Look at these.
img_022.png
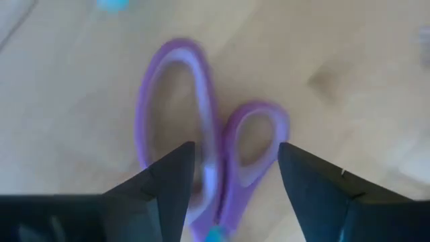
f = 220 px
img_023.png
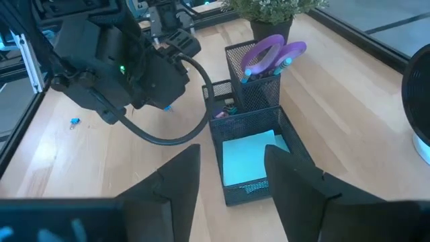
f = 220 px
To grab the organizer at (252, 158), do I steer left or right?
right
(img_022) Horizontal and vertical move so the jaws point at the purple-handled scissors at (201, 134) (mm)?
left 16; up 14
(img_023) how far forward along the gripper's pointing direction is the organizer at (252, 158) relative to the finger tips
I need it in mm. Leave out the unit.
161
